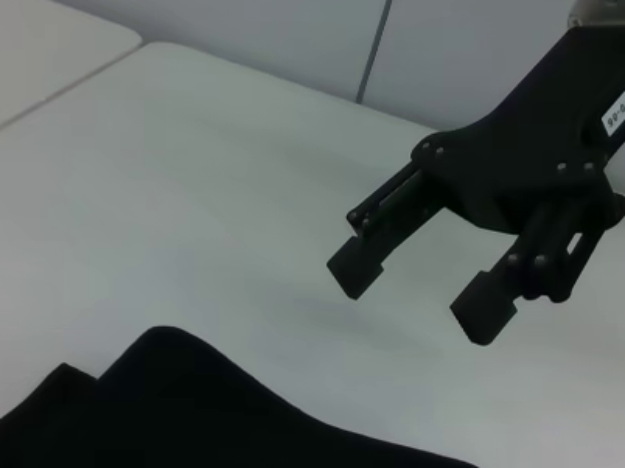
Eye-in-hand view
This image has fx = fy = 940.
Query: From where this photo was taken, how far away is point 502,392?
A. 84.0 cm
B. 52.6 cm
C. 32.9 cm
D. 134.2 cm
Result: B.
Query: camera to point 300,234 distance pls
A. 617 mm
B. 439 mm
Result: A.
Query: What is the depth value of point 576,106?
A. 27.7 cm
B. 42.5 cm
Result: B.
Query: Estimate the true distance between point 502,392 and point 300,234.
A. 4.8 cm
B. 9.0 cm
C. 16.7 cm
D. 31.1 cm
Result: C.
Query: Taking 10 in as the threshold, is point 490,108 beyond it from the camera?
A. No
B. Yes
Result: B.
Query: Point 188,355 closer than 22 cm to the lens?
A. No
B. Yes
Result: A.
